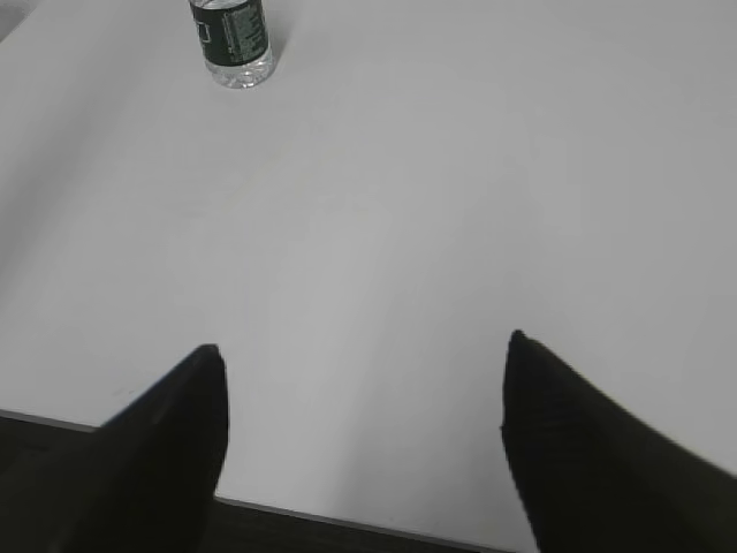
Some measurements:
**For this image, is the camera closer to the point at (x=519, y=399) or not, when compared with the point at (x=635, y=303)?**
Yes

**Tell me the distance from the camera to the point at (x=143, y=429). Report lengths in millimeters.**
Around 85 mm.

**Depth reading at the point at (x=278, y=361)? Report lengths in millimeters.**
Its depth is about 369 mm.

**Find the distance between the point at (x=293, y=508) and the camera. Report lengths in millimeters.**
The camera is 319 mm from the point at (x=293, y=508).

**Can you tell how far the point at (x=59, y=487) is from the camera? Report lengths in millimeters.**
That's 71 mm.

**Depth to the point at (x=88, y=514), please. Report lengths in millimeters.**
About 65 mm.

